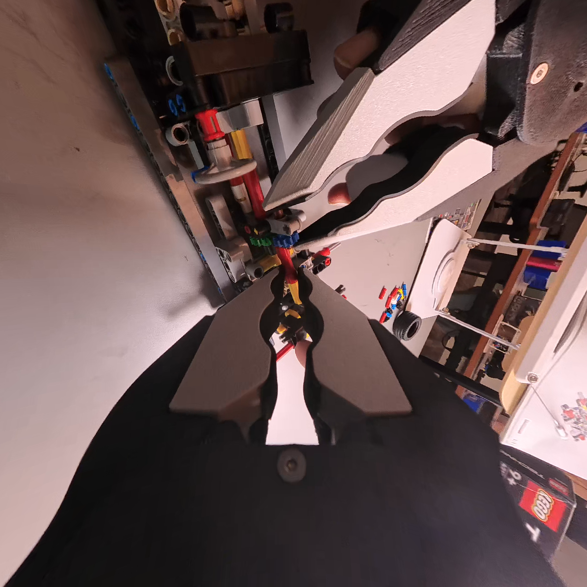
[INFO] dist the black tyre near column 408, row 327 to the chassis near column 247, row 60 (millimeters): 358
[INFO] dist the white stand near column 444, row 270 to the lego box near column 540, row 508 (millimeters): 362
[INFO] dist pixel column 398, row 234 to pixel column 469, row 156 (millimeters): 192
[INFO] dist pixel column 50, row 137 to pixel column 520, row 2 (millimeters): 170
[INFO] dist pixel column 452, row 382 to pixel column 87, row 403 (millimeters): 1493
